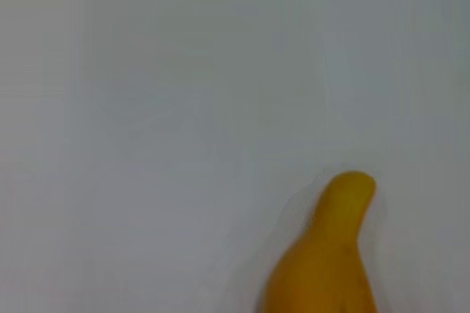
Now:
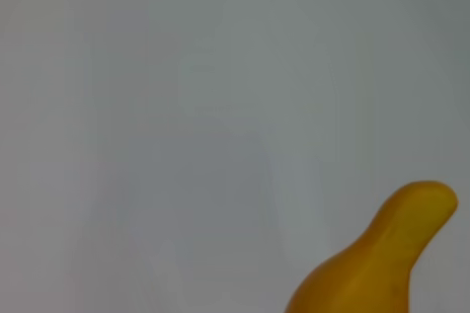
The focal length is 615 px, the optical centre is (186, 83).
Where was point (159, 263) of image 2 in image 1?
[109, 43]
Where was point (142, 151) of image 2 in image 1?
out of view
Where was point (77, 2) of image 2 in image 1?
out of view
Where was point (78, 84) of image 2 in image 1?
out of view
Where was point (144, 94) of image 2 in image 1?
out of view
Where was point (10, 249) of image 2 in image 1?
out of view
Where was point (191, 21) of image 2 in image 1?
out of view
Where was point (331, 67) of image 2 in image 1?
out of view
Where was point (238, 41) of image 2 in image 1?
out of view
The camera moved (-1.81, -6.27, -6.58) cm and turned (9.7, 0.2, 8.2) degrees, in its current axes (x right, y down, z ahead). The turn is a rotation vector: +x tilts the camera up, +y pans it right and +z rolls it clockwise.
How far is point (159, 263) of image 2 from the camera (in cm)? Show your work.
Match in image 1: (109, 43)
Lens distortion: small
Corrected for the turn = (109, 43) rotated by (-9.7, -0.2, -8.2) degrees = (109, 159)
Shift in y = 159 − 263 = -104 px
Pixels from centre = 159 − 83 = 76 px
Depth = (focal length × move down − pixels from centre × move ahead) ÷ shift = (615 × (-6.27) − 76 × (-6.58)) ÷ (-104) = (-3856.05 − (-500.08)) ÷ (-104) = -3355.97 ÷ (-104) = 32.3 cm
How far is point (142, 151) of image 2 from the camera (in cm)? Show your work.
Match in image 1: out of view, so can't triangulate
Estimated depth ≈ 36.7 cm
